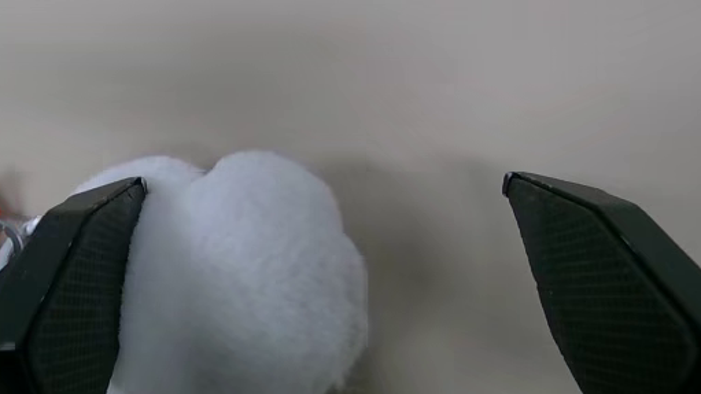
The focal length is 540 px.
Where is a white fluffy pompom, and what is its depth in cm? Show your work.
Position in the image: (239, 288)
Endpoints: (121, 318), (366, 292)
Apparent size = √((366 − 121)² + (318 − 292)²) = 246 px
Physical size ≈ 4.4 cm
Depth = focal length × physical size ÷ apparent size = 540 × 4.4 ÷ 246 = 9.7 cm
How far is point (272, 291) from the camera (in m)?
0.091
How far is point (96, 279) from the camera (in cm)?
7.5
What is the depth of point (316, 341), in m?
0.090
